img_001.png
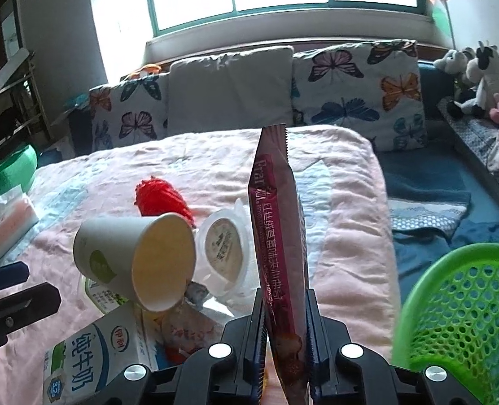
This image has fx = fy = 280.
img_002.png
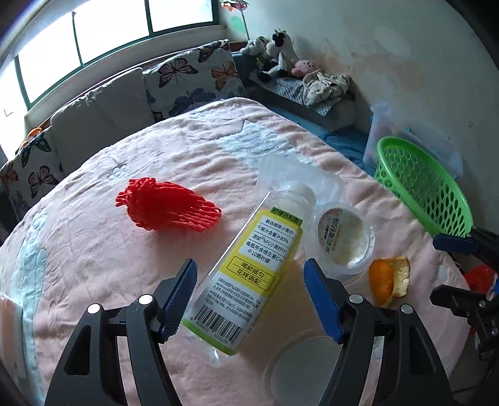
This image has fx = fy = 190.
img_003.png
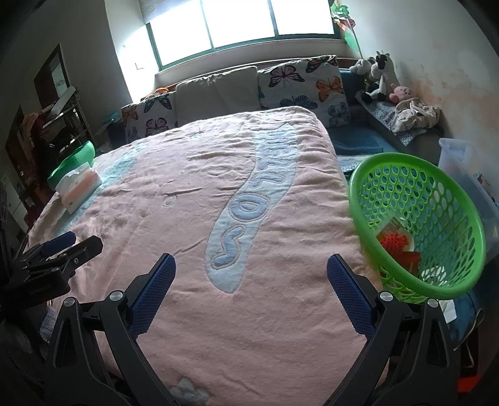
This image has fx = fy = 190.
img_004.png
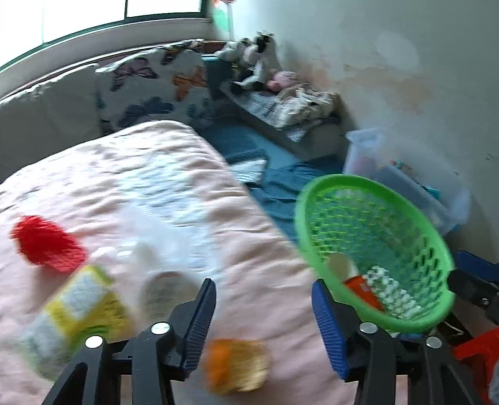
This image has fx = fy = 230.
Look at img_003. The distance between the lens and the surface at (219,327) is 16 centimeters.
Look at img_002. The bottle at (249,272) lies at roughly 12 centimeters from the camera.
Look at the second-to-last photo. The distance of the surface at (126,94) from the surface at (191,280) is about 186 centimeters.
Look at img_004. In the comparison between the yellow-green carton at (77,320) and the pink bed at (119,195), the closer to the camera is the yellow-green carton.
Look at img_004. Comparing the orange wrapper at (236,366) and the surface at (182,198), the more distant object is the surface at (182,198).
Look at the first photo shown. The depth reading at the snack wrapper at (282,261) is 8 centimeters.
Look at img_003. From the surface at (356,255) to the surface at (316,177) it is 14 centimeters.
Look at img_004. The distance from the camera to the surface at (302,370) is 15 centimeters.
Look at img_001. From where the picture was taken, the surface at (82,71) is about 143 centimeters away.
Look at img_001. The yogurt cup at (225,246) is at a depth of 21 centimeters.
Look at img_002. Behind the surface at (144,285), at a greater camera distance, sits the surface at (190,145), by 14 centimeters.
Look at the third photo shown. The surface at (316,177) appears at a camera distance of 28 centimeters.
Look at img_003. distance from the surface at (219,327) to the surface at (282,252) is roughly 11 centimeters
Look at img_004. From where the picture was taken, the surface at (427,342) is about 5 centimeters away.
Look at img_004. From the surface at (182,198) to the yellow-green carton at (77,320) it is 21 centimeters.
